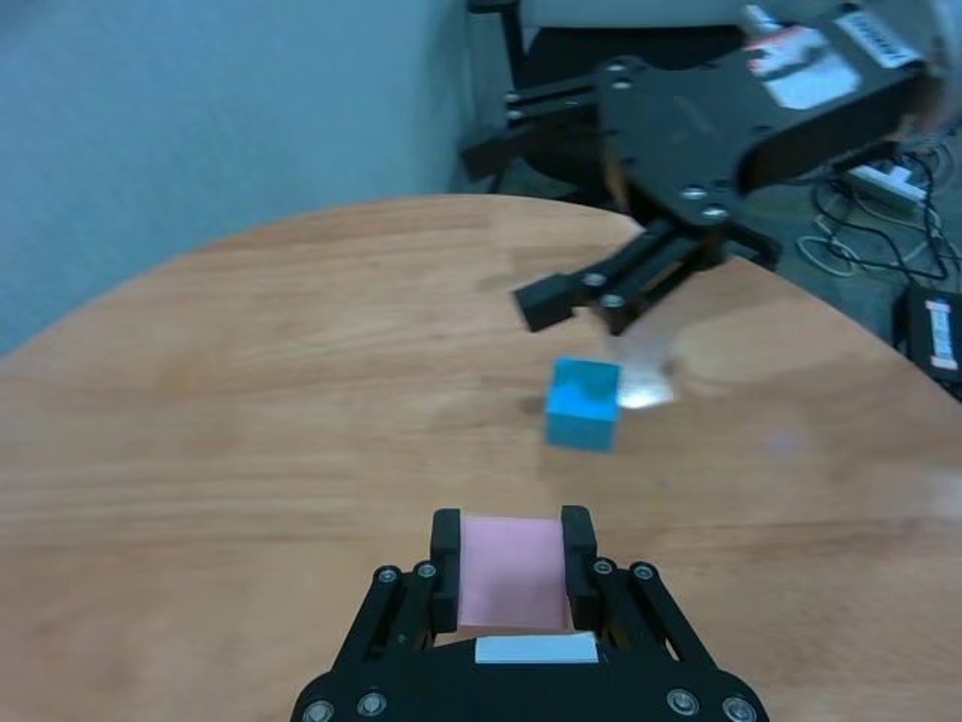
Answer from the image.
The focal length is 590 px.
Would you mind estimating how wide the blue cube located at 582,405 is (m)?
0.030 m
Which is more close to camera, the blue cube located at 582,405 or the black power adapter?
the blue cube
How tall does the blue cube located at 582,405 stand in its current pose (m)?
0.030 m
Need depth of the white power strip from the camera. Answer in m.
1.319 m
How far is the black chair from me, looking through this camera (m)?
1.090 m
